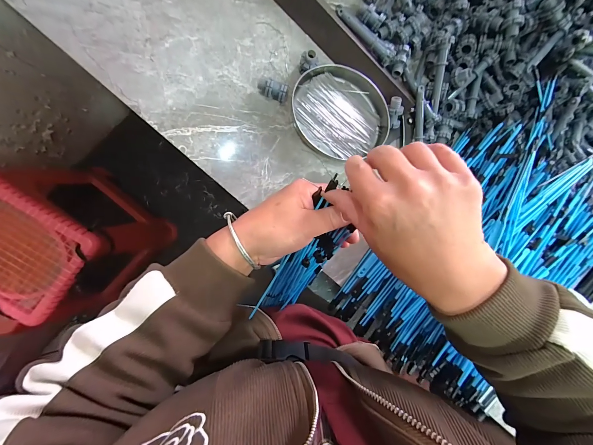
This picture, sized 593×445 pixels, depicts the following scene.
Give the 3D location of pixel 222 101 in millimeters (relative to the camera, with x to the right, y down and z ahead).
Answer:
(-98, -161, 359)

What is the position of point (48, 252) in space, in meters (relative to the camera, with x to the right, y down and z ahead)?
(-0.553, 0.067, 0.603)

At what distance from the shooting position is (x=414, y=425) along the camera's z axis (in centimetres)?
14.6

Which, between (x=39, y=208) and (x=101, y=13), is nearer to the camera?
(x=101, y=13)

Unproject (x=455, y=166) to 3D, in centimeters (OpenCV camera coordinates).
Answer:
(10.9, -3.8, 18.6)

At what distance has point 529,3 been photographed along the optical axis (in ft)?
1.18

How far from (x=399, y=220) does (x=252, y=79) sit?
0.972 feet

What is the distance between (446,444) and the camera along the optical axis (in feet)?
0.44

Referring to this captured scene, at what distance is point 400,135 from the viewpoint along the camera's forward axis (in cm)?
39.3

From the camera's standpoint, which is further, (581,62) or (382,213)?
(581,62)

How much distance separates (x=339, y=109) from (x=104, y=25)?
1.028ft

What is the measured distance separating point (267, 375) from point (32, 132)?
102.3cm

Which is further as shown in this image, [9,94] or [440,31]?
[9,94]

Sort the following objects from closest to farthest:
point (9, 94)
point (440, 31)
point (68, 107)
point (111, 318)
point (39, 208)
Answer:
1. point (111, 318)
2. point (440, 31)
3. point (39, 208)
4. point (9, 94)
5. point (68, 107)

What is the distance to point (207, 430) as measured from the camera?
14.8cm

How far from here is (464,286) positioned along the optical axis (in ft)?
0.56

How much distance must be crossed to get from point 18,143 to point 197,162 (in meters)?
0.81

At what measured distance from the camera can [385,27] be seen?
0.37m

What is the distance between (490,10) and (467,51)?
0.169ft

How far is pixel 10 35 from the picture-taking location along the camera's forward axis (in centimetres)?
57.8

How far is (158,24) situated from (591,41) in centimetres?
53.2

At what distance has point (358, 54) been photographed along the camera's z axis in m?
0.37

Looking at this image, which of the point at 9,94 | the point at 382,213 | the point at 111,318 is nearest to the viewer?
the point at 382,213
